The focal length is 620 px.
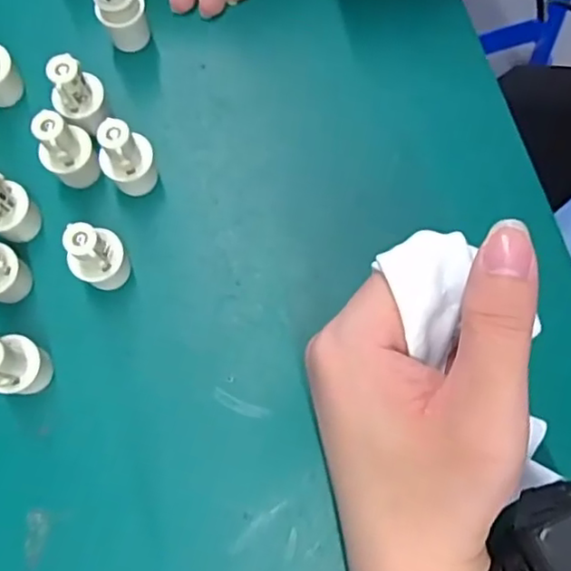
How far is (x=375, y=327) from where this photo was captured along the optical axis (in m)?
0.199

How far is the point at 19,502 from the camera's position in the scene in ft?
0.852

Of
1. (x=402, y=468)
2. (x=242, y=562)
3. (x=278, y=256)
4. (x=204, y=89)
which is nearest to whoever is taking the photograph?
(x=402, y=468)

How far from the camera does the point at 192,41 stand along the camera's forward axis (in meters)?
0.318

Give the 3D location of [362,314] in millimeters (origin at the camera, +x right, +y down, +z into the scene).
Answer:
(25, 9, 202)

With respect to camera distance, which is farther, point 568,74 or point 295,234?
point 568,74

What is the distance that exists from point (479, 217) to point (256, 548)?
0.578ft

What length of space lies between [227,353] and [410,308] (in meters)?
0.103

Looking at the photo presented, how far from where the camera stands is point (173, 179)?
299mm

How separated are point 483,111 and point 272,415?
17.6 cm

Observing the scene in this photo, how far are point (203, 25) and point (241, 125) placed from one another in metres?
0.060

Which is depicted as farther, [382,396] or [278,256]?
[278,256]

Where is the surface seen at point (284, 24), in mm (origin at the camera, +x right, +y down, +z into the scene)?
(-1, -136, 323)

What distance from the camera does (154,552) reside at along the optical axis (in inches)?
9.98

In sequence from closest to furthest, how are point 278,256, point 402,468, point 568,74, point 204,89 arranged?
point 402,468, point 278,256, point 204,89, point 568,74

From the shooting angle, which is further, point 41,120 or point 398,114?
point 398,114

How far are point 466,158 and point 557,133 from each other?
0.575 feet

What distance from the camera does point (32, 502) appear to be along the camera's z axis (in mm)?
260

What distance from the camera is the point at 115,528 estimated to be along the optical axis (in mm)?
255

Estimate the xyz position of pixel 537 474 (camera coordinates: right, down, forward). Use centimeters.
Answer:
(10.1, 7.6, 25.2)

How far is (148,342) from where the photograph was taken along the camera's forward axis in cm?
27.9

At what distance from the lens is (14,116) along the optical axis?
31.3 centimetres

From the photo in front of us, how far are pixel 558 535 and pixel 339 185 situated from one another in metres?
0.172
